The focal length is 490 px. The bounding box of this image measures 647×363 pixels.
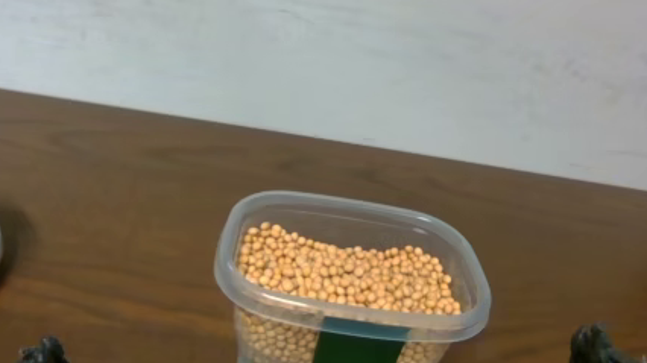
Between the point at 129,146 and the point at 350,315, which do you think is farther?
the point at 129,146

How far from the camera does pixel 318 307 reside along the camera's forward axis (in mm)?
248

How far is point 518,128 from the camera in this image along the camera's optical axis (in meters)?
0.636

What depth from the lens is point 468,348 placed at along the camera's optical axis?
341mm

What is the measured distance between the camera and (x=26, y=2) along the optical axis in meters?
0.544

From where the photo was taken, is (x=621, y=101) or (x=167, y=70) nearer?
(x=167, y=70)

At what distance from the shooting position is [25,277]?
0.329 meters

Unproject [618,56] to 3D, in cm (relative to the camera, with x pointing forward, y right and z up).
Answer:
(60.0, 34.9, 14.7)

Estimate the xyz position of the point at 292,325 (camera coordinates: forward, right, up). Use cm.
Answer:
(25.7, -1.7, -7.7)

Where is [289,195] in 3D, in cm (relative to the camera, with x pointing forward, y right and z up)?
(34.0, -2.4, -1.0)

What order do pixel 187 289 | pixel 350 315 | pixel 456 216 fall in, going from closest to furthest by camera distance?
pixel 350 315 → pixel 187 289 → pixel 456 216

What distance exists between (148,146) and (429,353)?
382 mm

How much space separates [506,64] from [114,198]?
18.17 inches

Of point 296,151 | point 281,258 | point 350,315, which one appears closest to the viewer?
point 350,315

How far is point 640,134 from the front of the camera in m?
0.648

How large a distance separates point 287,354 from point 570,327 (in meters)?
0.241

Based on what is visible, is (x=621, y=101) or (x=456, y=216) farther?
(x=621, y=101)

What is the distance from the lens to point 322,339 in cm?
26.1

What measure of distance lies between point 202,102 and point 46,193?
0.762 feet

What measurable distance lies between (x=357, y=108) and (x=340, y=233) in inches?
11.87

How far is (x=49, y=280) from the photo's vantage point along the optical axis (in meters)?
0.330

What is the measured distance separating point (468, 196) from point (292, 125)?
229mm

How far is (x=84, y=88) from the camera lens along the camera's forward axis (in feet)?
1.936
